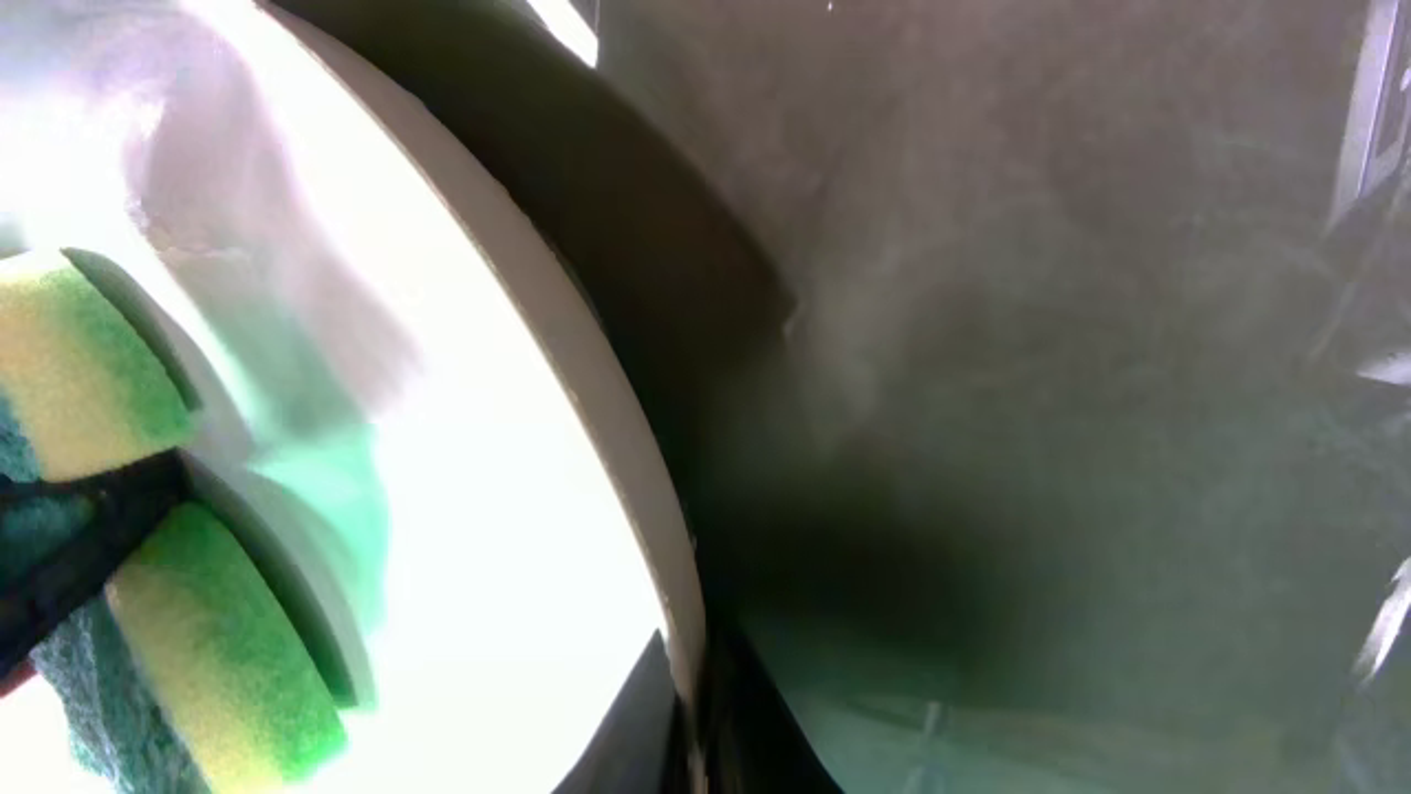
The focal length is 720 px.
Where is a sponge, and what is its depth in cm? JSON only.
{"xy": [95, 415], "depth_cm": 13.2}
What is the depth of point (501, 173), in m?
0.089
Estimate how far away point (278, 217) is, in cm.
10.7
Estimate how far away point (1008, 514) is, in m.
0.074
